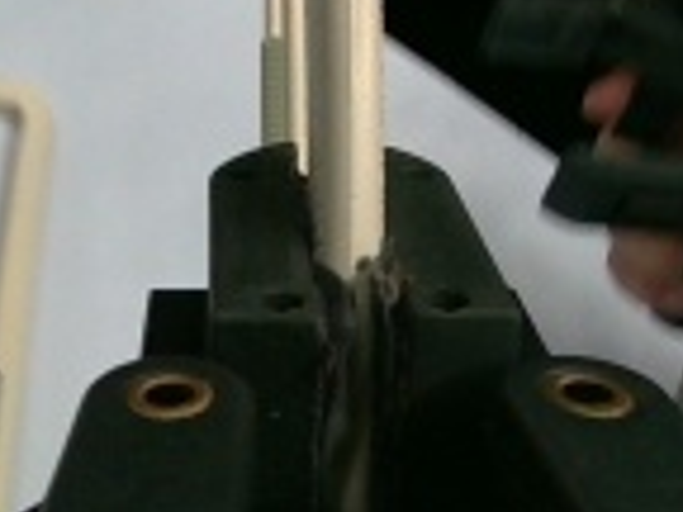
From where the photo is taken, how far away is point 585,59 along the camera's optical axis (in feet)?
1.192

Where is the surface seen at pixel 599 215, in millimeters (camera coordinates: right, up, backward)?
(71, 12, -296)

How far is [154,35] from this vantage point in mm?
475

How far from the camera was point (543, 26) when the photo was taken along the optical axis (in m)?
0.352

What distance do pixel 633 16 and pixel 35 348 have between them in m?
0.234

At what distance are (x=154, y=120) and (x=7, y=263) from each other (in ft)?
0.361

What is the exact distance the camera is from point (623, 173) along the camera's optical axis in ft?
0.959

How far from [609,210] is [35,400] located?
0.190 metres

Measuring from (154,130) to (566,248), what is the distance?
0.683ft

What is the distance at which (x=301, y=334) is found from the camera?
0.251ft

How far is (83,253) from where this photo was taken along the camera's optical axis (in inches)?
15.02

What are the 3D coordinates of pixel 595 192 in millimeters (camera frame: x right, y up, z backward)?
(68, 18, -292)

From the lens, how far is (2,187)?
381 millimetres

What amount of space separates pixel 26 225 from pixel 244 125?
127 millimetres

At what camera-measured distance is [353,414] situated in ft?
0.268

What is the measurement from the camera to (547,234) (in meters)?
0.511

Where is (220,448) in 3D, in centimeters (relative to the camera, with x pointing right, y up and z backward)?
(-0.8, -1.2, -6.5)
